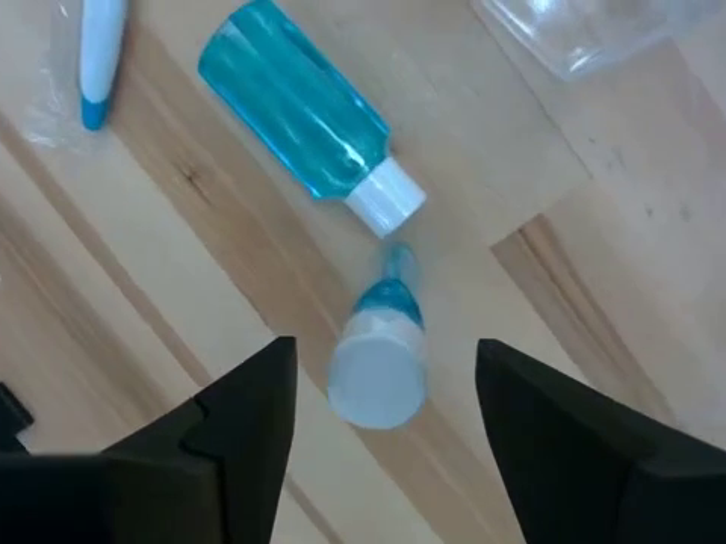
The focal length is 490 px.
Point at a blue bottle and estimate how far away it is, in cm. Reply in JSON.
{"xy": [268, 73], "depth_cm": 16.3}
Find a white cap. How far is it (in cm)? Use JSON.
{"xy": [386, 198], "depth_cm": 16.7}
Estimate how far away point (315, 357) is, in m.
0.202
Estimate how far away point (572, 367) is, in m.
0.187
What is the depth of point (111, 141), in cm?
19.5
